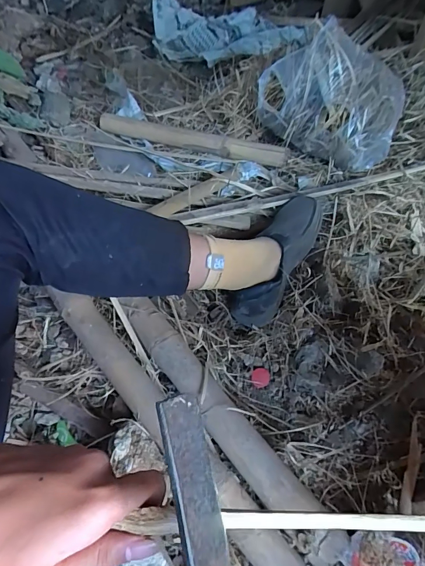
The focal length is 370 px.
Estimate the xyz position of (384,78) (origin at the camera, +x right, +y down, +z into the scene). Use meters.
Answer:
(0.338, -0.403, 0.722)

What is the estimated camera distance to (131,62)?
1.130 metres

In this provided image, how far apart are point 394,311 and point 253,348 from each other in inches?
10.35

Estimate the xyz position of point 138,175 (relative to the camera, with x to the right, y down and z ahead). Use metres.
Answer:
(-0.147, -0.214, 0.731)

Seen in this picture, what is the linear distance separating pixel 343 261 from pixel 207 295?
261mm

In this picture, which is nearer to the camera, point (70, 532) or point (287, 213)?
point (70, 532)

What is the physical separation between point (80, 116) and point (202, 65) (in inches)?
15.08

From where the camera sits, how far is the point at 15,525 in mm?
174

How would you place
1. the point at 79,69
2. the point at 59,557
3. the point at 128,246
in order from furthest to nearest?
the point at 79,69
the point at 128,246
the point at 59,557

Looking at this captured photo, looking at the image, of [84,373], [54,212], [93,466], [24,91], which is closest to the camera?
[93,466]

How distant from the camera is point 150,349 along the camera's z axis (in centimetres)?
54.6

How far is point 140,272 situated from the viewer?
0.479m

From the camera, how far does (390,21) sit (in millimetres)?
1163

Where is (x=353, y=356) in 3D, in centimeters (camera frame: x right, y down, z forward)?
(22.4, 11.7, 58.3)

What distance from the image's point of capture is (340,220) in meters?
0.735

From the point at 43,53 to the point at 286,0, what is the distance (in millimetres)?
864

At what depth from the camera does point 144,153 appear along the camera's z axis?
80.4 centimetres

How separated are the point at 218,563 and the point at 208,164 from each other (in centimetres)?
75.1

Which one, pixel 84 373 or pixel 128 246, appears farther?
pixel 84 373

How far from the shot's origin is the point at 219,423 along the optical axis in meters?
0.477

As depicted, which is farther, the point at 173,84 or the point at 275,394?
the point at 173,84

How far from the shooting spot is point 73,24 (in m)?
1.217

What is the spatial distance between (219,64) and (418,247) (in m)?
0.693
